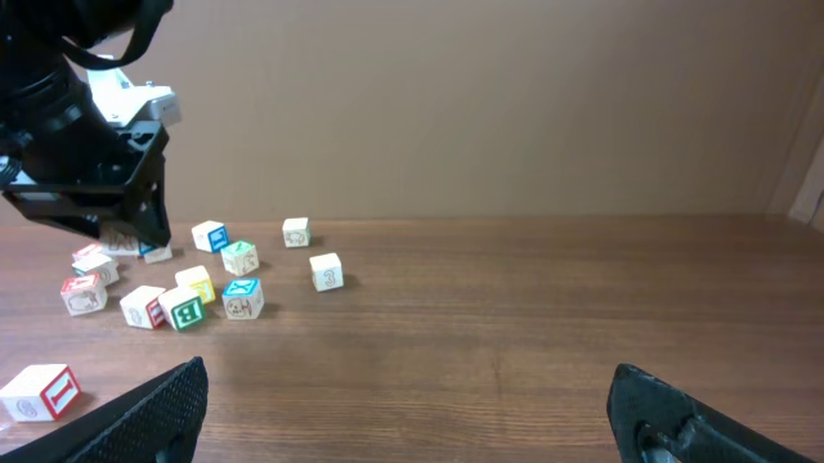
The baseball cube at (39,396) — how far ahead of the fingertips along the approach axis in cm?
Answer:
about 15 centimeters
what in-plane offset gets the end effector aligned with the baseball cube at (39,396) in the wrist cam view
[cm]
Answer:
left 27 centimeters, then down 16 centimeters
